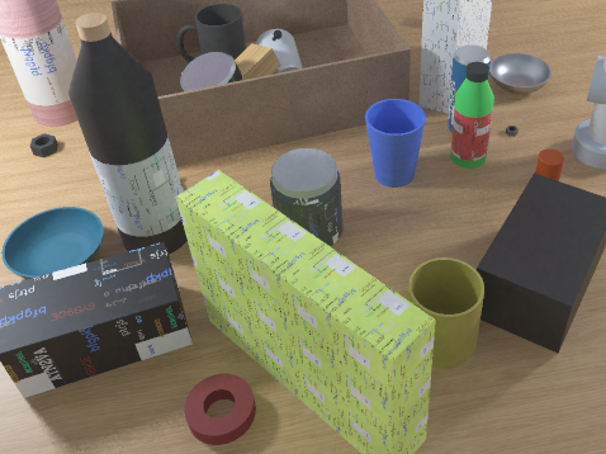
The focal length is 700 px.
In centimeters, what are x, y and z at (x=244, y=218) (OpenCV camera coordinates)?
(-5.4, -0.8, 66.7)

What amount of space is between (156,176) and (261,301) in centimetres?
23.8

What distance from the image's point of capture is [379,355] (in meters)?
0.56

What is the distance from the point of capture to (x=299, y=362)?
0.69 metres

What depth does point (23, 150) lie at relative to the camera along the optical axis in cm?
109.0

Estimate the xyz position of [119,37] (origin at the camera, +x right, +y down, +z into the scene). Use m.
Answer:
(-0.272, -0.284, 1.070)

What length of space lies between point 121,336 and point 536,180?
507 mm

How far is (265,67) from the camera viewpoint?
1.07 m

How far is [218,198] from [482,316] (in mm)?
332

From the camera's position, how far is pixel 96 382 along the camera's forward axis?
0.80 meters

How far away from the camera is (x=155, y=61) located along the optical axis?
1.23 m

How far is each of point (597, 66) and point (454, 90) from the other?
0.656ft

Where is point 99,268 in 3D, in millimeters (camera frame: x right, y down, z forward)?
(-220, 44, 803)

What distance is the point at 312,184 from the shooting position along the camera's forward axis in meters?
0.83

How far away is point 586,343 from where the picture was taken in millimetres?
770

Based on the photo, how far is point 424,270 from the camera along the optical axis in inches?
29.81
